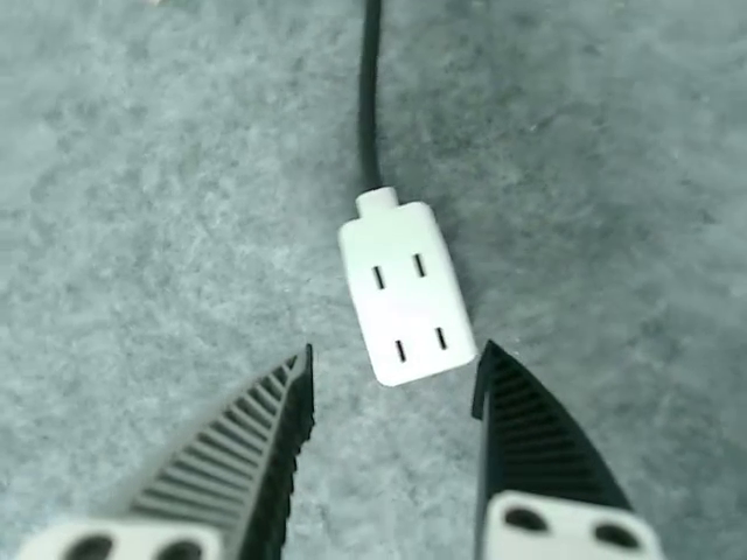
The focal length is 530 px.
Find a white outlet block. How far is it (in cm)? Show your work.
Position in the image: (406, 292)
Opposite edges: (375, 191), (430, 375)
Apparent span = √((430 - 375)² + (375 - 191)²) = 192 px
Actual span ≈ 5.4 cm
Depth = focal length · actual span / apparent span = 530 · 5.4 / 192 = 14.9 cm
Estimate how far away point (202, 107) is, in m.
0.17
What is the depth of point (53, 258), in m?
0.18
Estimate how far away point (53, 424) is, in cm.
19.2
